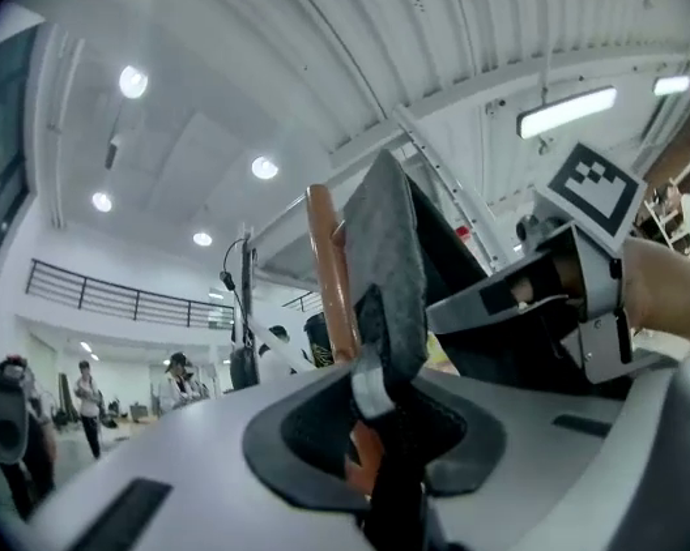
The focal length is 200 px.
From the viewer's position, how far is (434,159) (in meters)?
0.289

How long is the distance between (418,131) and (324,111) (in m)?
0.993

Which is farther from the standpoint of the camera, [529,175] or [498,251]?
[529,175]

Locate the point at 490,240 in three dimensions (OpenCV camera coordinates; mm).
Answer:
(196, -47, 223)

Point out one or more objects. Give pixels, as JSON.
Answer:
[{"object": "rack", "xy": [331, 267]}]

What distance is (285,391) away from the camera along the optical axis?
0.072 metres

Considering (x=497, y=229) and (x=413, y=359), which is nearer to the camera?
(x=413, y=359)

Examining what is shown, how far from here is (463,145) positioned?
1.298m

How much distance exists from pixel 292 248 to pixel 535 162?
2.756 metres

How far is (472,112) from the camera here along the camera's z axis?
40.08 inches

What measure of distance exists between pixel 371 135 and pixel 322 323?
122.4 cm

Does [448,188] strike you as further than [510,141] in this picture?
No

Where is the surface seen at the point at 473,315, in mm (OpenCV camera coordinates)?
(84, 27, 113)

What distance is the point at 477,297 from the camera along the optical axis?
108 mm

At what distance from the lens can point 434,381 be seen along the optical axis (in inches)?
2.82

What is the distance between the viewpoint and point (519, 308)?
3.55 inches

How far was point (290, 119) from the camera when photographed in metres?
0.976

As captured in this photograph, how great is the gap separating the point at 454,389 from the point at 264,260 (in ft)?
1.895
